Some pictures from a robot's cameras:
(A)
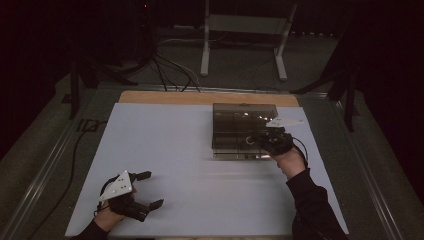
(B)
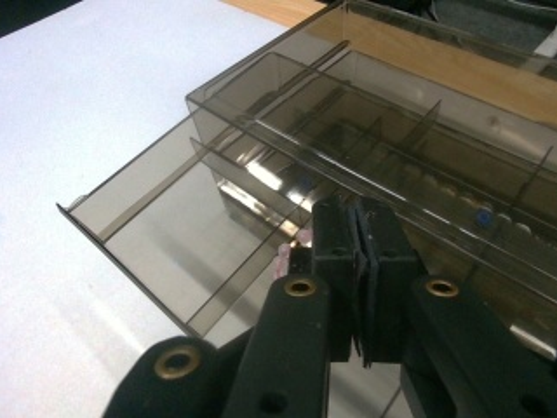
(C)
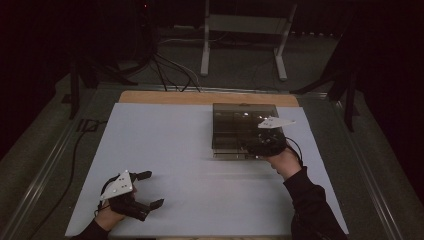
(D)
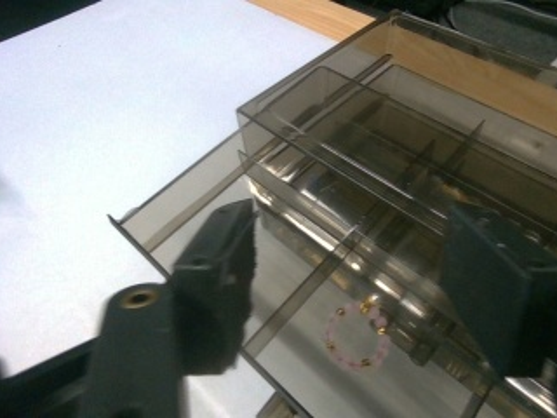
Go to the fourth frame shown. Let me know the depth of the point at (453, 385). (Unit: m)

0.195 m

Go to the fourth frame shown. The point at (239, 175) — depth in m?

0.203 m

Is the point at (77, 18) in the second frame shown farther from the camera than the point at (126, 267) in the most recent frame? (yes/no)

yes

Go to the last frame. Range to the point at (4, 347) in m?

0.236 m

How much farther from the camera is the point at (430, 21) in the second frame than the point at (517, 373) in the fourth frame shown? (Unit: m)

0.142 m

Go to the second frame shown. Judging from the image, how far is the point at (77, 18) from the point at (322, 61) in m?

0.378 m

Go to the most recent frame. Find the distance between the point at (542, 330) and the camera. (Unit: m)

0.065 m

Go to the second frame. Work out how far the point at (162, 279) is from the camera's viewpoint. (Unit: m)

0.250 m

